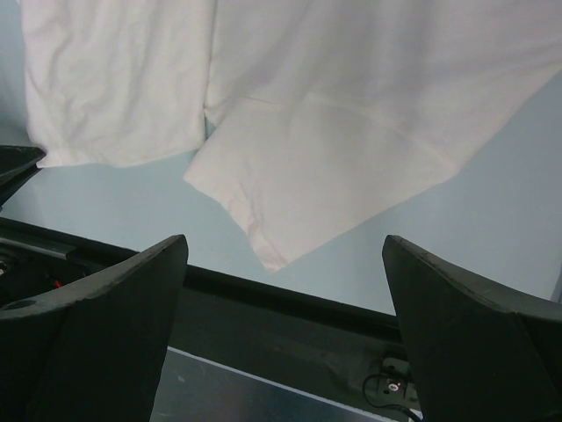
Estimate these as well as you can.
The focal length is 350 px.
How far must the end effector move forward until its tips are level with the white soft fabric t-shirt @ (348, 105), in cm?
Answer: Around 15.9cm
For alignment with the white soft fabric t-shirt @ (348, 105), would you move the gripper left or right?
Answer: Right
